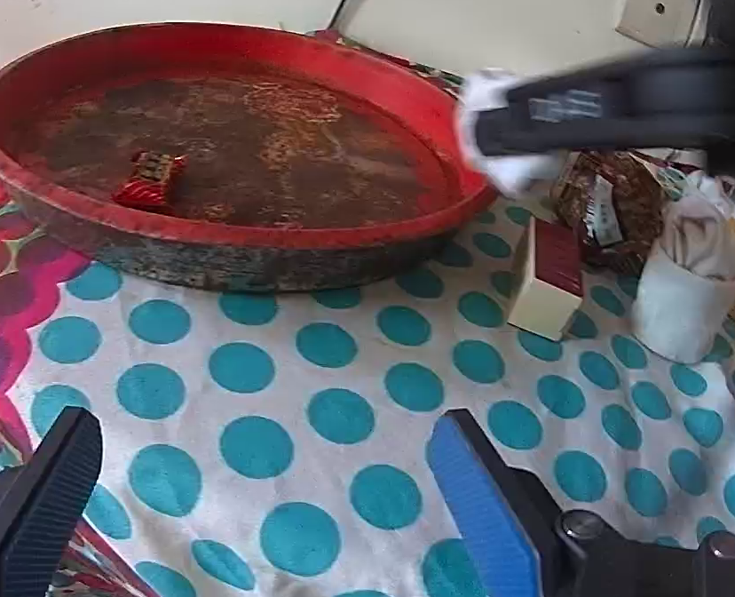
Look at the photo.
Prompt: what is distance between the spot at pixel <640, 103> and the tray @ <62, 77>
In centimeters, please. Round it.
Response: approximately 38 cm

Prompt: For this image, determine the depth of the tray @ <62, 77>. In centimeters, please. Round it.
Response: approximately 33 cm

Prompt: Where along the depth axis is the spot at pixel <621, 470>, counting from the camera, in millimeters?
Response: approximately 203 mm

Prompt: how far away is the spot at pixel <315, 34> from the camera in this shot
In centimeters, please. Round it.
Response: approximately 56 cm

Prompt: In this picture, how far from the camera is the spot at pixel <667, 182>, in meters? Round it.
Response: approximately 0.50 m

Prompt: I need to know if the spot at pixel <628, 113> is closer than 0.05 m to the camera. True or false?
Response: false

